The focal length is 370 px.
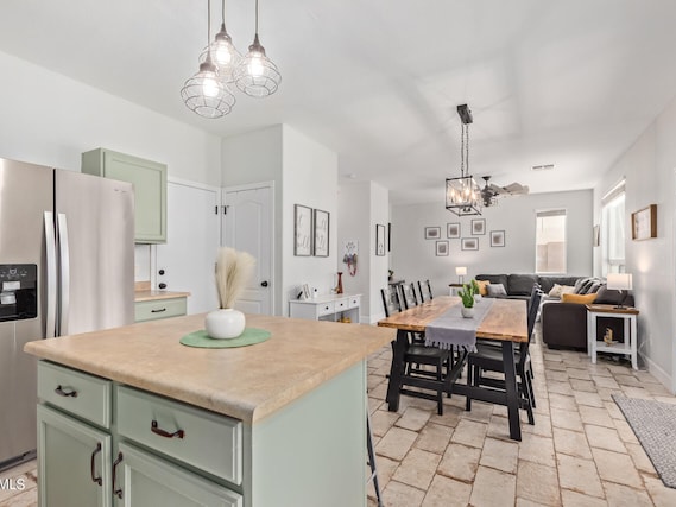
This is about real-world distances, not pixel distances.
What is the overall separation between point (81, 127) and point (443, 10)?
2906mm

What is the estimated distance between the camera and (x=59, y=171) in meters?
2.26

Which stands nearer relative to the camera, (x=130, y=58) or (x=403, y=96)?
(x=130, y=58)

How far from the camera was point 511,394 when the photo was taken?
255 centimetres

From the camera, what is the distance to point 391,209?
9.82m

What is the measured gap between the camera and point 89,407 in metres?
1.12

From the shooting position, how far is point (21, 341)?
6.83 ft

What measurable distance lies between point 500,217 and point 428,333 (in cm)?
681

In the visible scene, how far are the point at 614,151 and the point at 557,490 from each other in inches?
189

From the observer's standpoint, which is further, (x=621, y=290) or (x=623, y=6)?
(x=621, y=290)

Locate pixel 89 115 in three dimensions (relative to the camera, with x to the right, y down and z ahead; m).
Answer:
(-2.11, -1.17, 3.08)

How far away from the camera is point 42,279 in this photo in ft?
7.11

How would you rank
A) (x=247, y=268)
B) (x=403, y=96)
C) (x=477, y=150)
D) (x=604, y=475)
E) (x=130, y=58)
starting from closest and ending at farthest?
(x=247, y=268), (x=604, y=475), (x=130, y=58), (x=403, y=96), (x=477, y=150)

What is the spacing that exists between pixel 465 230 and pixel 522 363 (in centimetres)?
661

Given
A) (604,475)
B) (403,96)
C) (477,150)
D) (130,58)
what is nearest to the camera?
(604,475)

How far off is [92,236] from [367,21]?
2249 millimetres

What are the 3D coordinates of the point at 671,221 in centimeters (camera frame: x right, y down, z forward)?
(298, -29, 347)

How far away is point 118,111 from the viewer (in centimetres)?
330

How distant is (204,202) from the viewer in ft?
13.7

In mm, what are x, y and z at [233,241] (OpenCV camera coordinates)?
(-1218, -138, 4282)

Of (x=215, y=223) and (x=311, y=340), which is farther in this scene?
(x=215, y=223)

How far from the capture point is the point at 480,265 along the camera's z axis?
8.87m

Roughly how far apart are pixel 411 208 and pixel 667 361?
6.48 meters
